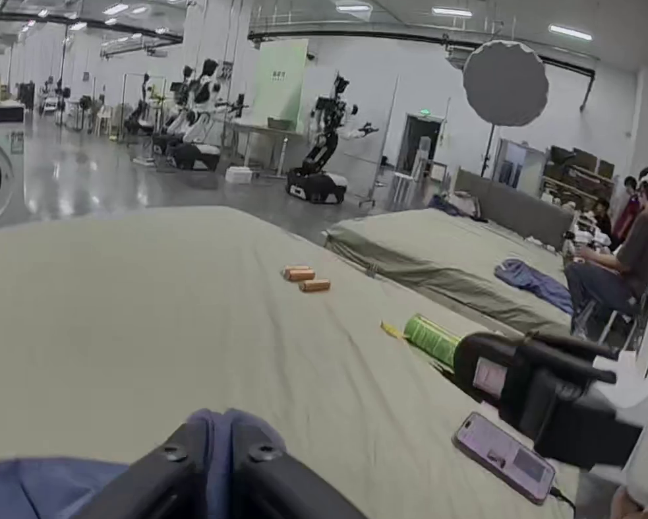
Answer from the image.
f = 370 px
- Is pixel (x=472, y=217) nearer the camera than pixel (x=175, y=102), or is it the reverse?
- pixel (x=472, y=217)
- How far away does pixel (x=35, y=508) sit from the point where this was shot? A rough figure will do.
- about 0.2 m
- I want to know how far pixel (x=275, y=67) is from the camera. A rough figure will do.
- about 5.3 m
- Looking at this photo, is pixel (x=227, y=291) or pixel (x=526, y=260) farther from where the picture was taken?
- pixel (x=526, y=260)
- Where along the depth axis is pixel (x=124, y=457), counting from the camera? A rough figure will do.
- about 0.3 m
